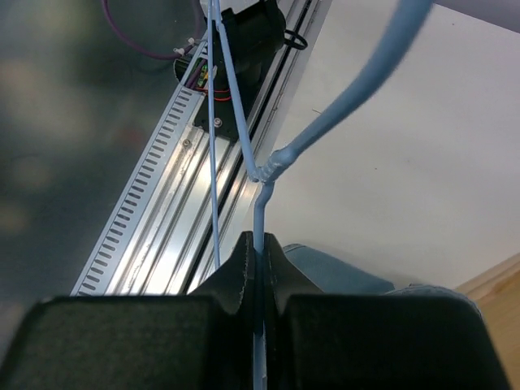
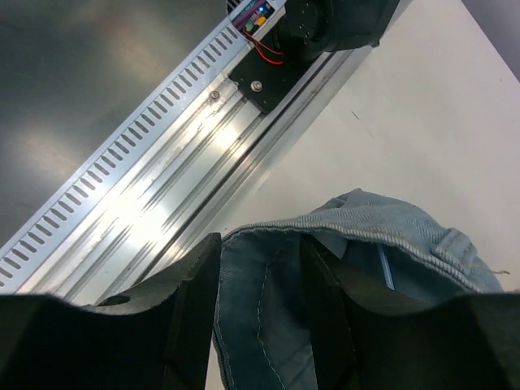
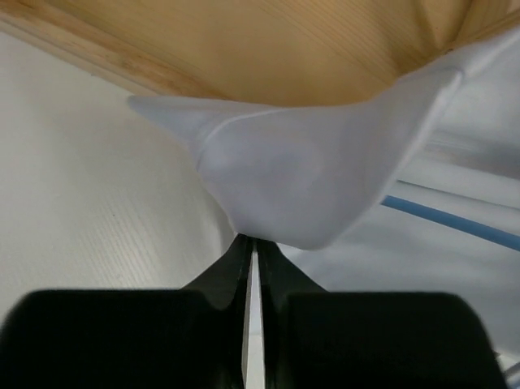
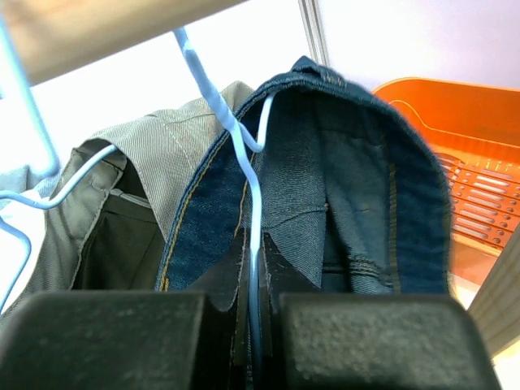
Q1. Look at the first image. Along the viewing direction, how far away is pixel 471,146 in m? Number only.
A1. 0.490

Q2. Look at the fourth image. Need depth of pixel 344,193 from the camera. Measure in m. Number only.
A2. 0.184

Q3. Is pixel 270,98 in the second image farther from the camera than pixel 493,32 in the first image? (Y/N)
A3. N

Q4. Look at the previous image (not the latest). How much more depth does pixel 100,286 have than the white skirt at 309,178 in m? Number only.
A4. 0.111

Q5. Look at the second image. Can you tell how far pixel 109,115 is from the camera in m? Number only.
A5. 0.357

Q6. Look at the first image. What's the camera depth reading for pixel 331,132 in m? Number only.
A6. 0.482

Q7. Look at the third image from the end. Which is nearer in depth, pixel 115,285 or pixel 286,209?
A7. pixel 115,285

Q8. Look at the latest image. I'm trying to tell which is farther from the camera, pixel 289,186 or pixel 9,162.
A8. pixel 9,162

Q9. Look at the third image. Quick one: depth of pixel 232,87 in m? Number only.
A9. 0.238

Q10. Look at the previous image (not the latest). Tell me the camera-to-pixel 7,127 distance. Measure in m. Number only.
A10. 0.210

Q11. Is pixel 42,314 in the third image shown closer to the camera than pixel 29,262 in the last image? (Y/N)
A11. Y

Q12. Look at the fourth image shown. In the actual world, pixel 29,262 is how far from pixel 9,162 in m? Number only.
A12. 0.302

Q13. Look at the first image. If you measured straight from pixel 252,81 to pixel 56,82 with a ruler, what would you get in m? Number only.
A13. 0.299

